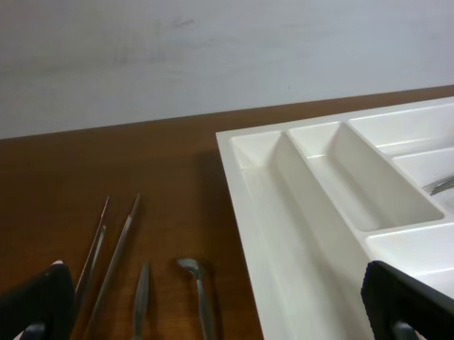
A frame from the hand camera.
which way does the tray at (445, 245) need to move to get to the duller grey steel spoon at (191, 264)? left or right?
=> left
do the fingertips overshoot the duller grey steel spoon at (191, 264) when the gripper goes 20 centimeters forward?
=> yes
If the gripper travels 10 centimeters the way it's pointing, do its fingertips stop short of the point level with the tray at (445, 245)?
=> yes
